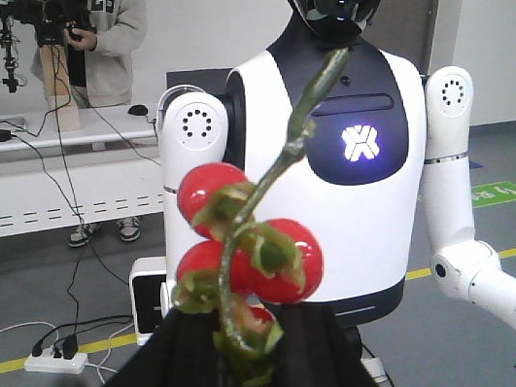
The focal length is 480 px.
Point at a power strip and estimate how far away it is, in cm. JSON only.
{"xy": [44, 364], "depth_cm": 184.0}
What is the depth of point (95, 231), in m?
2.890
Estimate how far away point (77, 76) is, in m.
2.372
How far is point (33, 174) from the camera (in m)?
2.050
